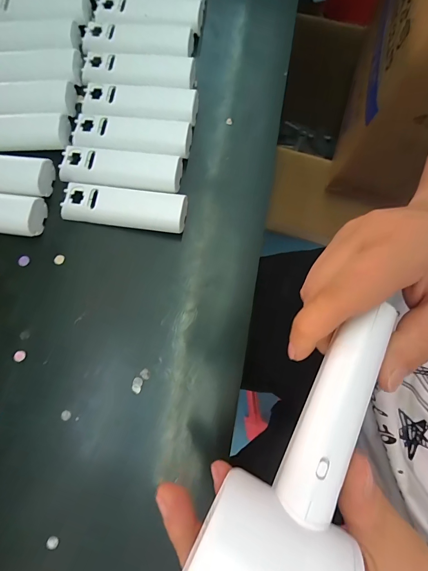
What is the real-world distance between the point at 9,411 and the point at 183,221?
7.91 inches

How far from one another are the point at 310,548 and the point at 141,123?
30.9 cm

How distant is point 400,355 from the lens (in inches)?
6.15

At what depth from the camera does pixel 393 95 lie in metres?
0.419

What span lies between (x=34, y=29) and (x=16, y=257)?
0.220 meters

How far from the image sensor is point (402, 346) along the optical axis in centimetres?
15.7

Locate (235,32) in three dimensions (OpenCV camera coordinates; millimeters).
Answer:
(22, -260, 327)

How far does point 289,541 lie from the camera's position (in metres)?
0.117

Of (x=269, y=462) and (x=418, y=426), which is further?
(x=269, y=462)

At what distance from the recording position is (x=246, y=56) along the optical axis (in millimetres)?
321

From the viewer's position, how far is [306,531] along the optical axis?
11.9 cm

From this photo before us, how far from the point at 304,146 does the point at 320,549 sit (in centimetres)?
109.9

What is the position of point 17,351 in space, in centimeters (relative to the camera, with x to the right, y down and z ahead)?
(-15.5, 5.2, 25.2)

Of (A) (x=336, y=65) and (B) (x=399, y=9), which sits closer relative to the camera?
(B) (x=399, y=9)

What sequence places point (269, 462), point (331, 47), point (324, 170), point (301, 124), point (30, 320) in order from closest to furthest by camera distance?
point (30, 320), point (269, 462), point (324, 170), point (331, 47), point (301, 124)

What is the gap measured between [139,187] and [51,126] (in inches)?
3.59

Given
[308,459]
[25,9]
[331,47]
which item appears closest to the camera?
[308,459]

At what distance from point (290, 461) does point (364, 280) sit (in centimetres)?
8.7

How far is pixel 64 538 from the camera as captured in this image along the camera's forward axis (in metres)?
0.229

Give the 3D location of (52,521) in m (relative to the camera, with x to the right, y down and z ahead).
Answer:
(-0.116, 0.170, 0.230)

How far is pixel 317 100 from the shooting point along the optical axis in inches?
38.82

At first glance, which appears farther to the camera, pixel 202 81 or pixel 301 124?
pixel 301 124

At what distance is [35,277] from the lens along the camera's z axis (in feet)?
0.872
